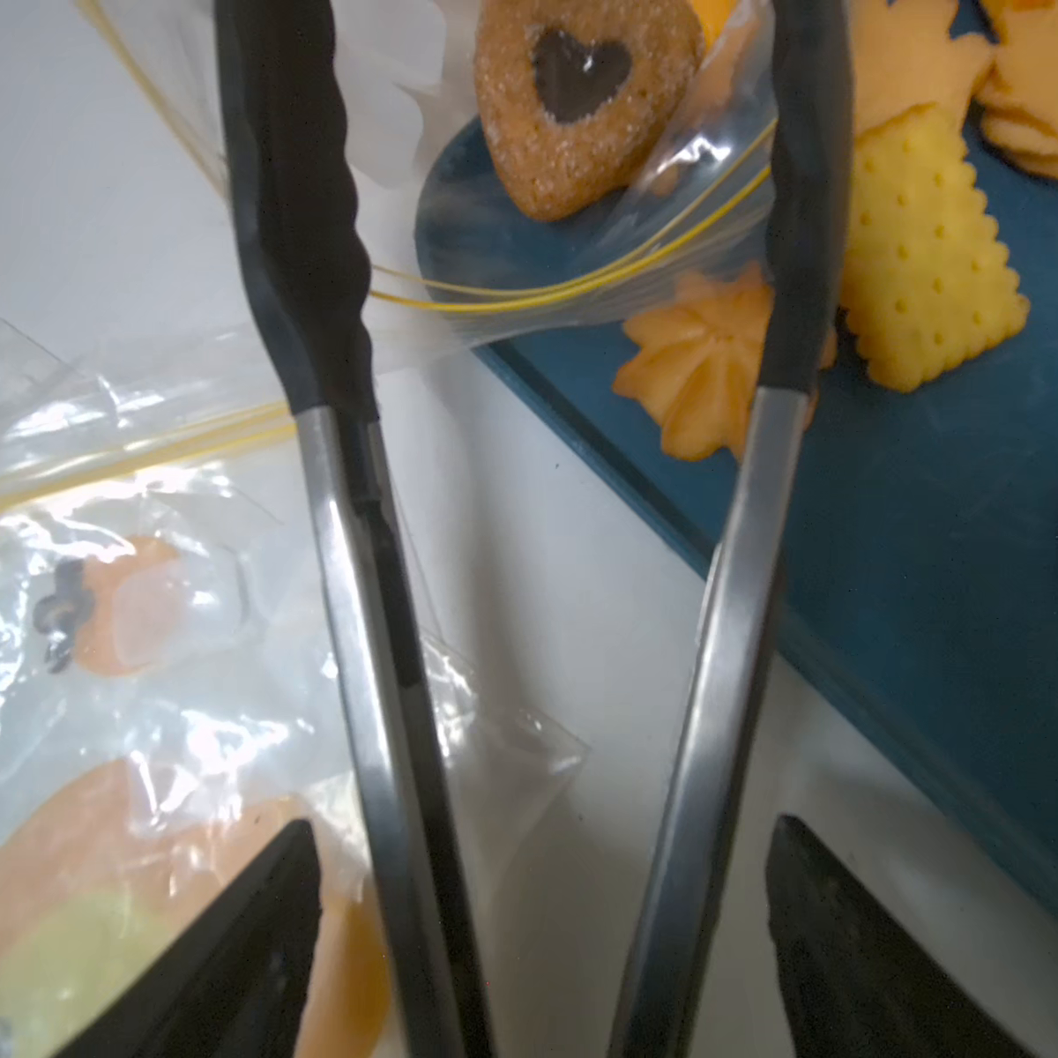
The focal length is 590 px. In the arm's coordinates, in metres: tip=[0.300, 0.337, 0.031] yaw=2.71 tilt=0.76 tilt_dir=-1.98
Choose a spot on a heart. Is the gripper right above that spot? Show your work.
Heart: pixel (581, 75)
Going straight down, the gripper lands at: (537, 834)
Gap right in the picture ≈ 0.009 m
Gap up in the picture ≈ 0.142 m
Picture right, in the arm's axes = (cos(yaw), sin(yaw)) = (cos(2.71), sin(2.71)) = (-0.908, 0.418)
Picture up, in the arm's axes = (-sin(yaw), cos(yaw)) = (-0.418, -0.908)
Move = gap right * picture right + gap up * picture up = 0.009 * (-0.908, 0.418) + 0.142 * (-0.418, -0.908) = (-0.068, -0.125) m
Goal = tip + move = (0.300, 0.337) + (-0.068, -0.125) = (0.232, 0.212) m
Distance to move = sqrt((-0.068)^2 + (-0.125)^2) = 0.142 m
Lined up (within 0.02 m)? 0.142 >= 0.02, so no
